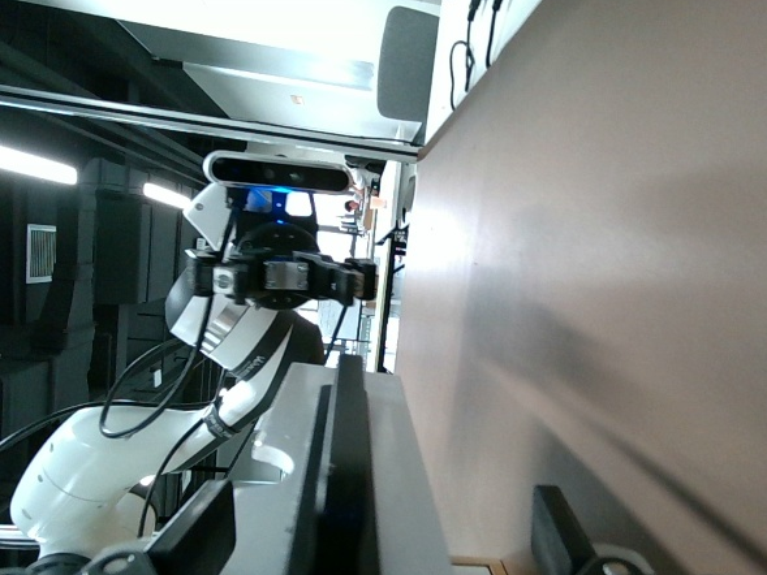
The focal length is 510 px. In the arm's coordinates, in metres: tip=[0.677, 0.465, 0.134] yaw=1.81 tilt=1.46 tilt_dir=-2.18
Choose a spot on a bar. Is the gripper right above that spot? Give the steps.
Bar: at (348, 497)
Going straight down, the gripper lands at: (386, 493)
Error right in the picture ~ 0.011 m (measured in the arm's xy plane; from this camera angle, the point appears left of the landing spot)
Error up in the picture ~ -0.006 m
Picture right, in the arm's axes = (cos(yaw), sin(yaw)) = (cos(1.81), sin(1.81)) = (-0.237, 0.972)
Picture up, in the arm's axes = (-sin(yaw), cos(yaw)) = (-0.972, -0.237)
Move = error right * picture right + error up * picture up = 0.011 * (-0.237, 0.972) + (-0.006) * (-0.972, -0.237) = (0.003, 0.012) m
Target = tip + move = (0.677, 0.465) + (0.003, 0.012) = (0.680, 0.477) m
Distance to move = sqrt(0.003**2 + 0.012**2) = 0.012 m
Lined up (within 0.02 m)? 0.012 < 0.02, so yes
